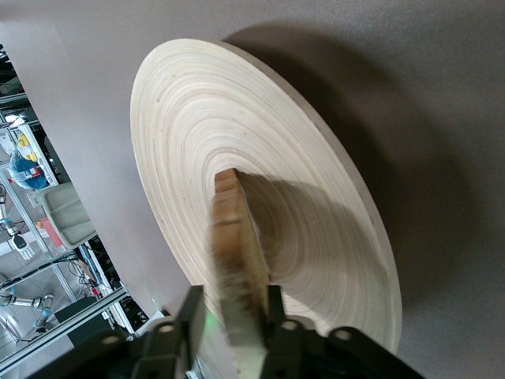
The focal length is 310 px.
Shift needed to aim at the round light-wood plate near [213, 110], excluding any forward motion? Measure in cm.
Answer: left 1.9 and up 11.1
Report the distance the round light-wood plate lies ahead of the fingertips along the gripper's heading. Measure in cm.
Answer: 8.1
